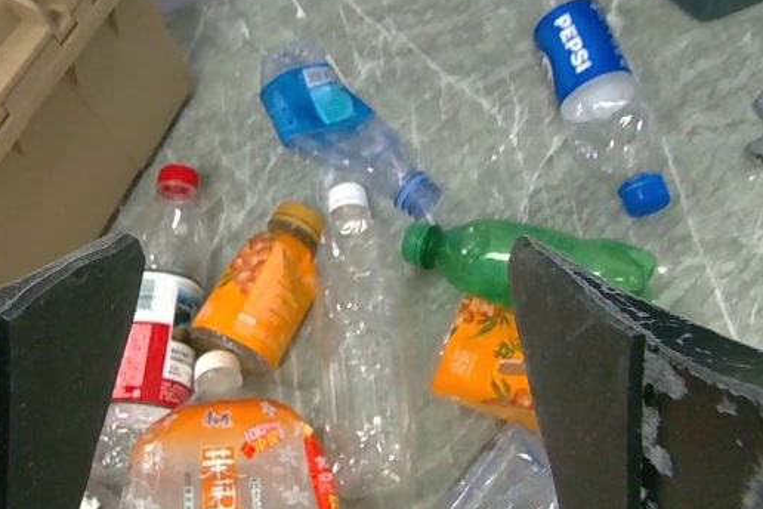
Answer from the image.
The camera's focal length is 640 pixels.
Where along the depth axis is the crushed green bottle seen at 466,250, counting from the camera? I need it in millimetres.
Around 411 millimetres

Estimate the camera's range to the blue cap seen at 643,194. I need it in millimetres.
Around 424 millimetres

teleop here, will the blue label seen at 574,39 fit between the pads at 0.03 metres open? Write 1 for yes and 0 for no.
0

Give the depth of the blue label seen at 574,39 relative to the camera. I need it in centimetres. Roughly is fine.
Around 48 centimetres

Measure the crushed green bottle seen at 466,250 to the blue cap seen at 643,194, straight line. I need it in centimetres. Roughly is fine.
Around 13 centimetres

